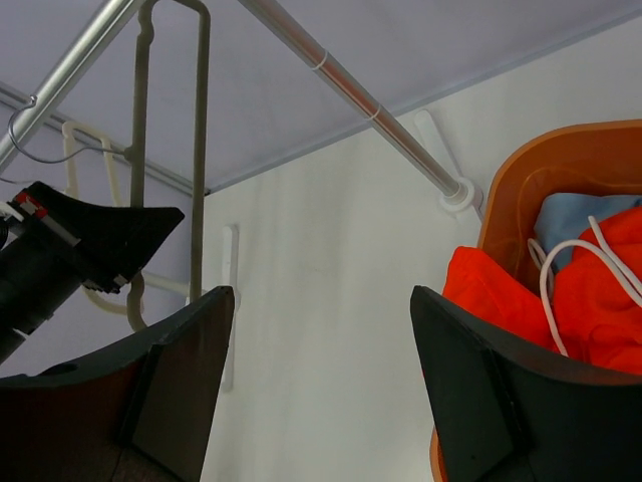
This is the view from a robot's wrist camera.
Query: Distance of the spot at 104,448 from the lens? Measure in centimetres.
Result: I'd estimate 6.5 centimeters.
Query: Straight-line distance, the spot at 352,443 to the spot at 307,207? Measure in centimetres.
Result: That's roughly 44.4 centimeters.
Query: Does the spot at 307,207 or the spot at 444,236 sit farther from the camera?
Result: The more distant is the spot at 307,207.
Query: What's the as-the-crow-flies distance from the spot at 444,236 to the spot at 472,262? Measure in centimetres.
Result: About 22.2 centimeters apart.
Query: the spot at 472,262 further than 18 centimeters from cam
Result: yes
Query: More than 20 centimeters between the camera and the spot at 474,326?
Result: no
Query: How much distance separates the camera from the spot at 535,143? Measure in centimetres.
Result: Close to 39.0 centimeters.
